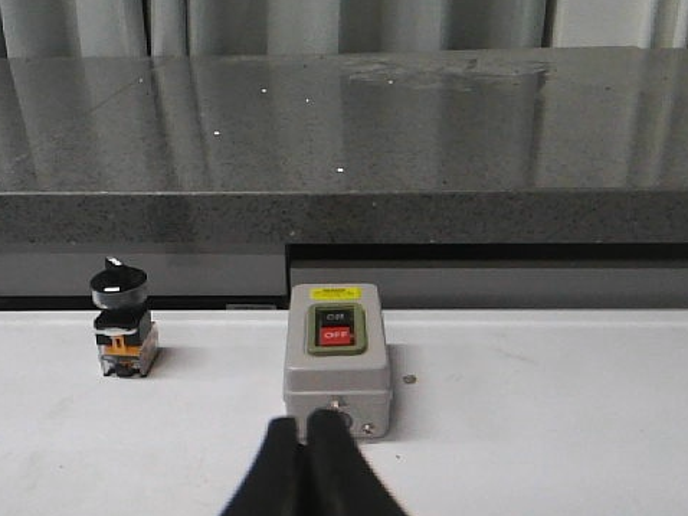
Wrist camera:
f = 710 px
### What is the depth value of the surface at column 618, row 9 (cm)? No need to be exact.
about 106 cm

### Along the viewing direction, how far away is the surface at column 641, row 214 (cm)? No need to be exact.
about 50 cm

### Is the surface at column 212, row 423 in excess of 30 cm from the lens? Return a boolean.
true

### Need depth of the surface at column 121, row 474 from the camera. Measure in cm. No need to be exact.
about 37 cm

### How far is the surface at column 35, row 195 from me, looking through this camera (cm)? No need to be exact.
about 49 cm

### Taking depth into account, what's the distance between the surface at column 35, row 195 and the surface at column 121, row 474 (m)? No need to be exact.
about 0.22 m

